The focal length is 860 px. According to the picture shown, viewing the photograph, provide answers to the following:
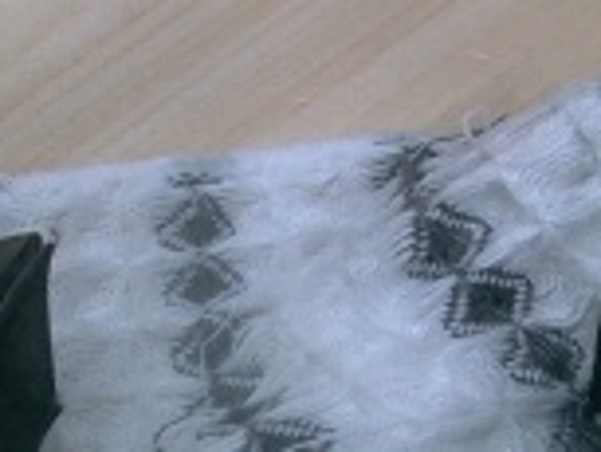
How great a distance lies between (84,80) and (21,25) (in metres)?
0.018

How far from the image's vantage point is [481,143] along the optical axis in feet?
0.460

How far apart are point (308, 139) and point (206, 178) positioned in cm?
2.1

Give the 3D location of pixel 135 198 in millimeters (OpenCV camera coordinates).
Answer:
(-27, -4, 137)

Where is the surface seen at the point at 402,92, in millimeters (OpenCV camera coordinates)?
(18, -24, 158)

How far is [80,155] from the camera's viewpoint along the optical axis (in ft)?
0.474

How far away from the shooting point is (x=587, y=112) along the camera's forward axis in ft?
0.416

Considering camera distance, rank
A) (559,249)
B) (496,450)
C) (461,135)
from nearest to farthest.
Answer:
(496,450) < (559,249) < (461,135)

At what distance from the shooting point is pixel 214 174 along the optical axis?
0.142 meters

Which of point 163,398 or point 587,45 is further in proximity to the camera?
point 587,45

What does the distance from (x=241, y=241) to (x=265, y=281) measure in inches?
0.53

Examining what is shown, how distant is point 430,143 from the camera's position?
5.90 inches

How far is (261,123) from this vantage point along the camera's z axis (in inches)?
5.96

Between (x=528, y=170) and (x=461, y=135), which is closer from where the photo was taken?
(x=528, y=170)

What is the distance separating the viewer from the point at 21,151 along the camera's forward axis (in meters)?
0.143

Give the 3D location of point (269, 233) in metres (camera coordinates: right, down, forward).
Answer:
(-0.005, 0.001, 0.135)

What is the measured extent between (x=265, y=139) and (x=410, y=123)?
26 mm

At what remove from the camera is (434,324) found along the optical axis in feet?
0.360

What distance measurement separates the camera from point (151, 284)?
0.408 feet

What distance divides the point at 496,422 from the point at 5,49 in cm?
10.9

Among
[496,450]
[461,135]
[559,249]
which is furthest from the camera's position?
[461,135]

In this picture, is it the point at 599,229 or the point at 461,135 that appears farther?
the point at 461,135

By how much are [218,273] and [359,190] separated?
0.028 m
